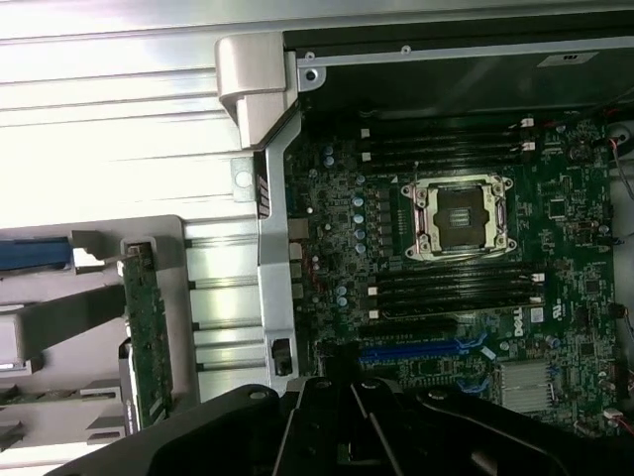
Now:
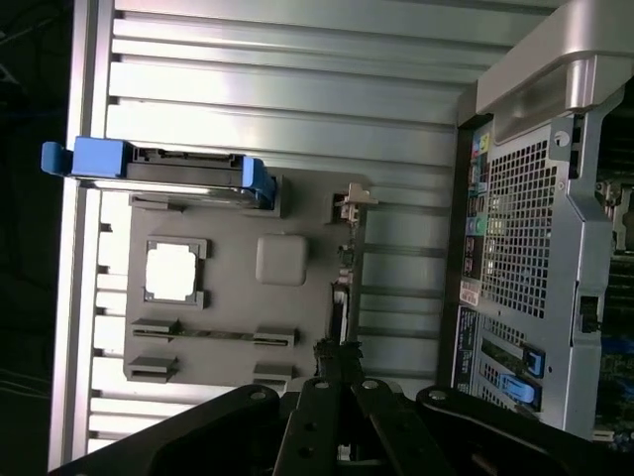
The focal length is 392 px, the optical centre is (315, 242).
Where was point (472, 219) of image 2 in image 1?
hidden
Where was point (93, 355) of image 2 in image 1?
out of view
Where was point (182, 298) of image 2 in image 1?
[10, 365]
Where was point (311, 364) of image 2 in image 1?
hidden
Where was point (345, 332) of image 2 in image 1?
[136, 384]
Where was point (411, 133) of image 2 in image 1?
[216, 165]
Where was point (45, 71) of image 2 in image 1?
out of view
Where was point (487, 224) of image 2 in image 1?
hidden
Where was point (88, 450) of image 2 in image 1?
out of view
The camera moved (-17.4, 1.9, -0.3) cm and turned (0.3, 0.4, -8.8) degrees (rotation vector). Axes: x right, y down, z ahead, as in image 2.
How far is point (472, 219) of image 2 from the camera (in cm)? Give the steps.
Match in image 1: hidden, so can't triangulate
Estimated depth ≈ 34.4 cm
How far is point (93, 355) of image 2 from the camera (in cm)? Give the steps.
Match in image 1: out of view, so can't triangulate
Estimated depth ≈ 37.4 cm
